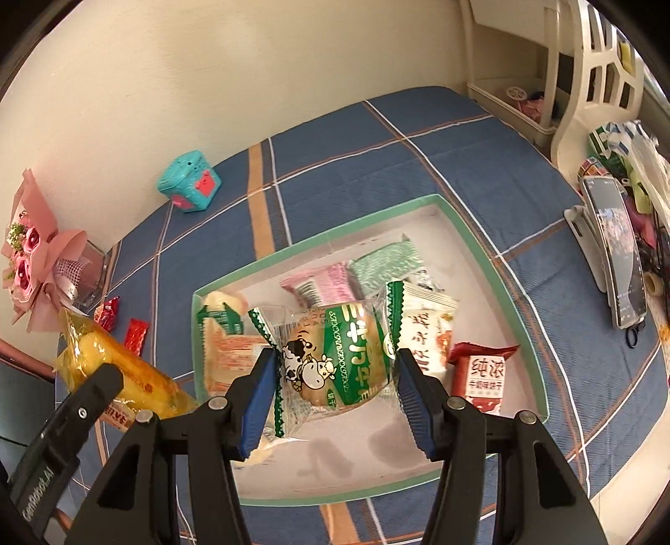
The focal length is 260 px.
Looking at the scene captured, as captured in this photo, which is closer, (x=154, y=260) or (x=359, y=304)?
(x=359, y=304)

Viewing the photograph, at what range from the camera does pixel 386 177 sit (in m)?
0.301

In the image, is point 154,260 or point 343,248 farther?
point 154,260

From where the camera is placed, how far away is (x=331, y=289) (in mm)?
212

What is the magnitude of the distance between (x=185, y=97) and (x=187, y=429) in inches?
19.92

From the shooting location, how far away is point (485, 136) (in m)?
0.295

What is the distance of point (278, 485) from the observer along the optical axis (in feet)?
0.612

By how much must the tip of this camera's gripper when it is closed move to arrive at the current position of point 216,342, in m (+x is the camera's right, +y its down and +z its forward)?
(-0.093, 0.006, 0.055)

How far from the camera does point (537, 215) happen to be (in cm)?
22.4

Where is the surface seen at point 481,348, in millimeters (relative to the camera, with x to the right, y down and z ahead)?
(111, 46, 168)

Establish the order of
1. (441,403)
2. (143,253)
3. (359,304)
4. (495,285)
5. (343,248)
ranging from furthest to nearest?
(143,253)
(343,248)
(495,285)
(359,304)
(441,403)

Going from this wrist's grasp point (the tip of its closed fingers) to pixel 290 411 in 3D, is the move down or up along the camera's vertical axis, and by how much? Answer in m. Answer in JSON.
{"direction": "down", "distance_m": 0.021}

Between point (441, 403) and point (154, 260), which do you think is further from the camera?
point (154, 260)

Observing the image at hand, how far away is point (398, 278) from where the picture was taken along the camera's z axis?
0.690ft

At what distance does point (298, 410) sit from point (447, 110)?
1.606ft

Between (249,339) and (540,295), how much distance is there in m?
0.270

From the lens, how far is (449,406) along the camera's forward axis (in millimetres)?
73

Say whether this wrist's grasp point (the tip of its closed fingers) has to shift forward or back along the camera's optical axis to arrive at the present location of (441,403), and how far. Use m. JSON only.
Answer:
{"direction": "back", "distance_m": 0.053}

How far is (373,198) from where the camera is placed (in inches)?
11.51

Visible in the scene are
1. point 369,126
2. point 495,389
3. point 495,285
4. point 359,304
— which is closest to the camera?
point 359,304

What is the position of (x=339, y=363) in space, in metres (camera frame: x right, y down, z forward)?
(0.002, 0.031, 0.104)

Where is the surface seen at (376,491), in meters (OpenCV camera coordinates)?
(0.032, 0.152, 0.147)

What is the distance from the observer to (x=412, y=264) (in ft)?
0.694

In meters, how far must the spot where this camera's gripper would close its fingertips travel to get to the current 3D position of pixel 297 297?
0.107

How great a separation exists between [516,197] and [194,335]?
409 mm

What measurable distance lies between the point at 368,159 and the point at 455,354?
277mm

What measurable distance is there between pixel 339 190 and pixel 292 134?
211 millimetres
